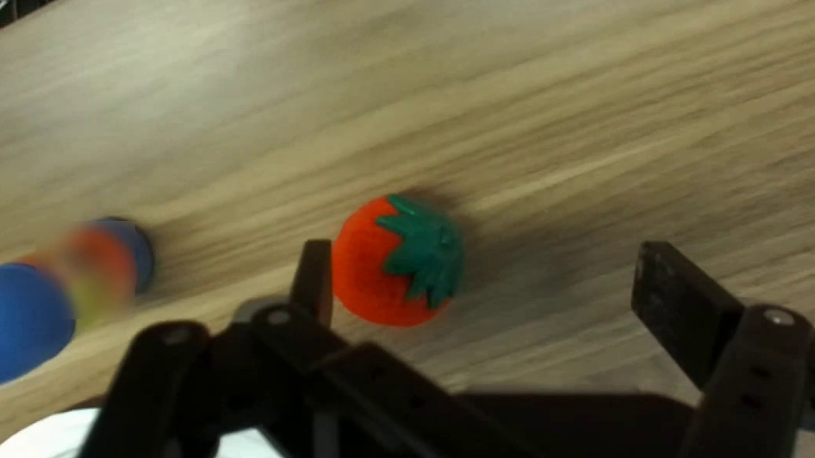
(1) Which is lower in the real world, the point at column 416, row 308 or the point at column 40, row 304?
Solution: The point at column 416, row 308
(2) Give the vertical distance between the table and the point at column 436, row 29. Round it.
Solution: ~0 centimetres
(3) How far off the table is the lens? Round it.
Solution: ~20 centimetres
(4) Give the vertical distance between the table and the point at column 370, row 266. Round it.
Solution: ~3 centimetres
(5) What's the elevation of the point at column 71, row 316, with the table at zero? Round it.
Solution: ~5 centimetres
